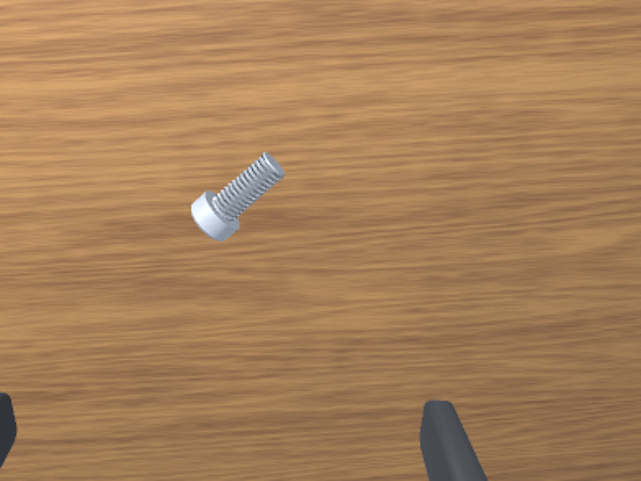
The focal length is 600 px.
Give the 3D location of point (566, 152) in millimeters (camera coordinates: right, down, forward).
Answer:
(79, -28, 196)

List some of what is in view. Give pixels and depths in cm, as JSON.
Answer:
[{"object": "bolt", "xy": [236, 198], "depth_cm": 18.1}]

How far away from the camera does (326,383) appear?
0.756 ft

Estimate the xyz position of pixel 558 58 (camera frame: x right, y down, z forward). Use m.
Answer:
(0.071, -0.055, 0.182)

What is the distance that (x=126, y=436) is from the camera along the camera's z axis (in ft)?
0.769

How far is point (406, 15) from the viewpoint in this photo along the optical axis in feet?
0.566

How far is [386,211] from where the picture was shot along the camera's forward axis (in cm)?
20.0

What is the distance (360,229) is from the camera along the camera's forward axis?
202 millimetres

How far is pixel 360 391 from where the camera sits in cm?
23.4

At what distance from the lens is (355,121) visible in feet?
0.609

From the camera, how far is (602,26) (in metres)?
0.179
